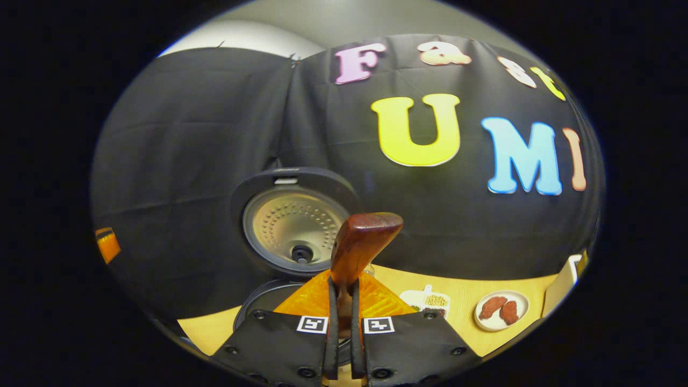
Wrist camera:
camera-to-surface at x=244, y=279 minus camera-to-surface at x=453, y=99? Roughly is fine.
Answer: Close to 8 inches.
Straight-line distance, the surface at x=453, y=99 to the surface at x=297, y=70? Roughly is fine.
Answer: That's roughly 38 inches.
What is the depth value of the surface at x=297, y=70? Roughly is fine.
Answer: About 32 inches from the camera.
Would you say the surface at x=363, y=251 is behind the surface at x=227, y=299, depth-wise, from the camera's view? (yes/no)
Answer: no
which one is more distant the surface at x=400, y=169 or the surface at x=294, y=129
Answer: The more distant is the surface at x=294, y=129.
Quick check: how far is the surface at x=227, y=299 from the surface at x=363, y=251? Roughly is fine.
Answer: 36 inches
